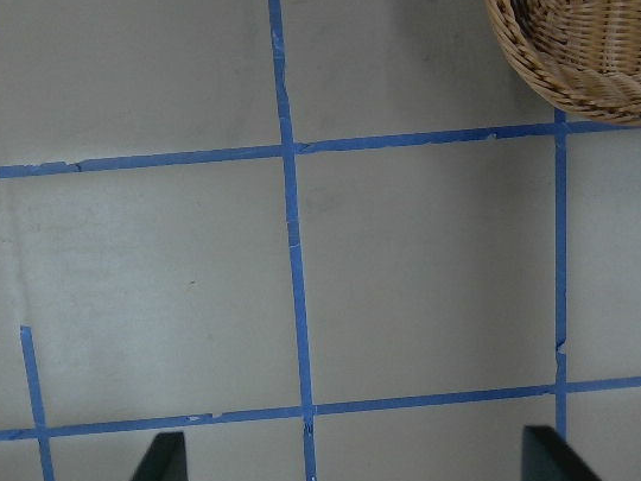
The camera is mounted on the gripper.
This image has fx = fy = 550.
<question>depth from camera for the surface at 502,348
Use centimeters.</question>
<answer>51.1 cm</answer>
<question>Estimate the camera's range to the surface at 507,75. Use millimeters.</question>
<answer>472 mm</answer>
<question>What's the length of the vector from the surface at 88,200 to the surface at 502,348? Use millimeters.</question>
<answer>393 mm</answer>
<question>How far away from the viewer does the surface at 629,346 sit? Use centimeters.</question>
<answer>51.6 cm</answer>
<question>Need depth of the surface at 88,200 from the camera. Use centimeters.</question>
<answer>47.3 cm</answer>
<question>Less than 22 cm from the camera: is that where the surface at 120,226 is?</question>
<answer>No</answer>
